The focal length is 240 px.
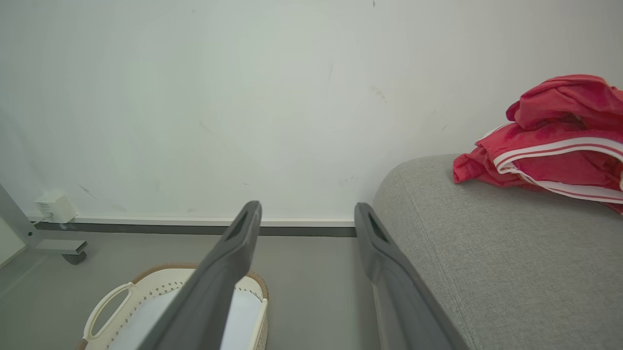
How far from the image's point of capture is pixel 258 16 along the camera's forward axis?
1.524 feet

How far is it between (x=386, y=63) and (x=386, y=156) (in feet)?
0.707

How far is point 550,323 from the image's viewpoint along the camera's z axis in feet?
0.580

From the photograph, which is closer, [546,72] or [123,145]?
[546,72]

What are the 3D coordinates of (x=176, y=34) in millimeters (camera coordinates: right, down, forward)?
(-283, -342, 493)

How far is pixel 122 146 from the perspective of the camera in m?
0.656

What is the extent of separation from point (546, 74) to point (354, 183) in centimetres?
48.0

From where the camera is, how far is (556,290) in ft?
0.635

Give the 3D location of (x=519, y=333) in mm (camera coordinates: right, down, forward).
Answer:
(171, 114, 180)

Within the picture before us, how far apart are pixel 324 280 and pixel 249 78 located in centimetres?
53.6

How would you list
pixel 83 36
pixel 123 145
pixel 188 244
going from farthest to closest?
pixel 188 244
pixel 123 145
pixel 83 36

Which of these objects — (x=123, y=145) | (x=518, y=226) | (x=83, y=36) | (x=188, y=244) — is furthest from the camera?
(x=188, y=244)

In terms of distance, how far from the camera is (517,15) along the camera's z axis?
0.419m

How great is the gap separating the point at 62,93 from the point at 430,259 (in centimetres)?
91.5

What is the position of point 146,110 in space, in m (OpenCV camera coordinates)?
(-0.415, -0.214, 0.591)

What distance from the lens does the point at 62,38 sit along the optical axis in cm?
51.1

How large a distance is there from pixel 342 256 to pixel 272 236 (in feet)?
0.795

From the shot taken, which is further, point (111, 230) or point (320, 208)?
point (111, 230)

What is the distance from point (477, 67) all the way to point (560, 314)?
1.617ft

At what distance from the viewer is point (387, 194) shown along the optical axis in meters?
0.438

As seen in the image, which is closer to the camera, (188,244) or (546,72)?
(546,72)

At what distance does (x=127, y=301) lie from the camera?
1.517 feet

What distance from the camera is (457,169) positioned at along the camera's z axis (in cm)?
34.7
